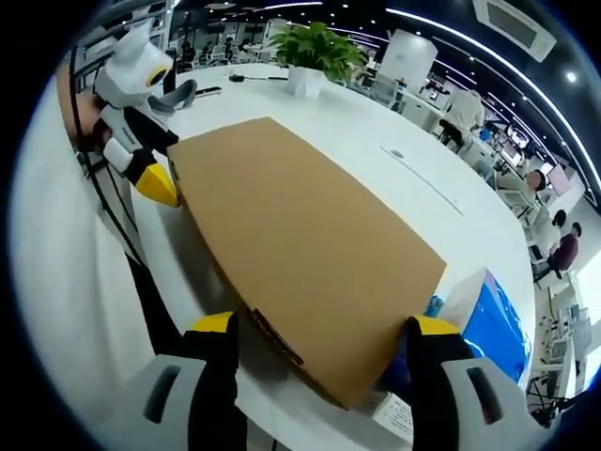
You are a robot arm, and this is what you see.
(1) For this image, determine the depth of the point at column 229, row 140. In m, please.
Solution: 0.196 m
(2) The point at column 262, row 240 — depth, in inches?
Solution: 5.2 in
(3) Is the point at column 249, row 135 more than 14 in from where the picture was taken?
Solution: No
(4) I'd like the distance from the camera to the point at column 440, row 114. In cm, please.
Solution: 212.8 cm
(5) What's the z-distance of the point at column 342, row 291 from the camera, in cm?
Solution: 11.9 cm
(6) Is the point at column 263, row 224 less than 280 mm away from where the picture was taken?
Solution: Yes
